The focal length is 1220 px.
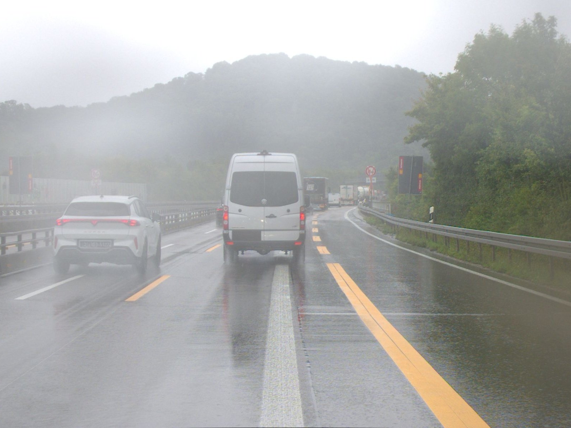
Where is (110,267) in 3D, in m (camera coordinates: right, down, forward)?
(-3.39, 1.02, 23.66)

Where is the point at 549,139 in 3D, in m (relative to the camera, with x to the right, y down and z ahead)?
(8.69, -2.44, 40.24)

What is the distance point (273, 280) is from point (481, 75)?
33.0 m

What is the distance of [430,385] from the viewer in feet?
33.6

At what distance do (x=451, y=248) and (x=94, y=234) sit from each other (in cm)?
1624

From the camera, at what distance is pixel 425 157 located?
63.7 meters

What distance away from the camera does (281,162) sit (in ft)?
92.5

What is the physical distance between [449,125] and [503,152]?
834 centimetres

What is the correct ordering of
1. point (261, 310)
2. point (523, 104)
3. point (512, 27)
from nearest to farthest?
point (261, 310) → point (523, 104) → point (512, 27)

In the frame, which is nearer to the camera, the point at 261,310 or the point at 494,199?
the point at 261,310

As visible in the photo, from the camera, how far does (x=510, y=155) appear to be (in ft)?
157

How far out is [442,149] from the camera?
221 ft

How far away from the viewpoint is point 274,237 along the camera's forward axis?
92.3 feet

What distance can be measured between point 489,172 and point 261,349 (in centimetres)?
3033

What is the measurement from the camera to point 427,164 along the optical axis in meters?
63.7

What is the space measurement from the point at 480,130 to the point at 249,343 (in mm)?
31854

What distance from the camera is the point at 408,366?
1126cm

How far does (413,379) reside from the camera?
10.4 m

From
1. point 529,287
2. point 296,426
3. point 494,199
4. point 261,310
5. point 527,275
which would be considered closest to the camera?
point 296,426

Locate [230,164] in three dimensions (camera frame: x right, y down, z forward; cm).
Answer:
(-128, -113, 2815)

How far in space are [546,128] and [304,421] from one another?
1529 inches

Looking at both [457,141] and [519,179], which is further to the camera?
[457,141]

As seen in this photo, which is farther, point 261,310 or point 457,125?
point 457,125
